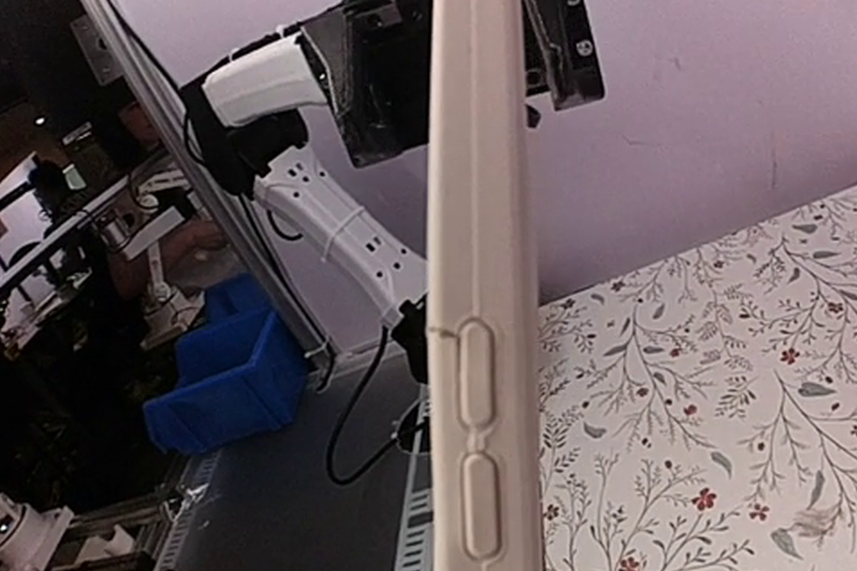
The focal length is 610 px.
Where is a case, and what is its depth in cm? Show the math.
Pixel: (485, 320)
Edges: (427, 303), (535, 300)
Size in the image = √((535 − 427)² + (303 − 300)²) = 108 px
Actual size ≈ 1.2 cm
Distance = focal length × actual size ÷ size in the image = 610 × 1.2 ÷ 108 = 6.8 cm
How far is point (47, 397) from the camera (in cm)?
270.4
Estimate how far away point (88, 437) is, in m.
2.814
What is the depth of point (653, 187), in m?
0.743
